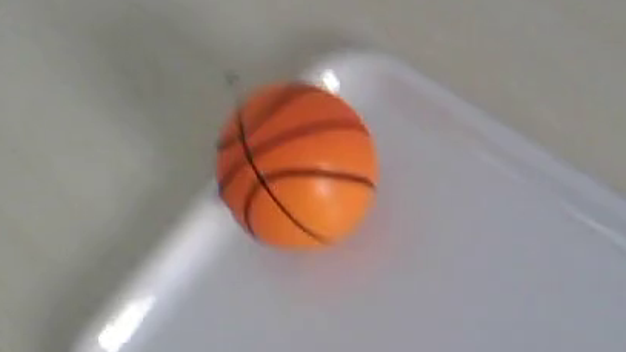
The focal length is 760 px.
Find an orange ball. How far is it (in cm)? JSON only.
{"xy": [296, 162], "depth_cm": 25.1}
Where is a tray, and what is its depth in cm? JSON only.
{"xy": [516, 349], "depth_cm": 27.9}
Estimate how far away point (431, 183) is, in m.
0.30
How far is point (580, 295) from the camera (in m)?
0.28
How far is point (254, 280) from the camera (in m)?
0.30
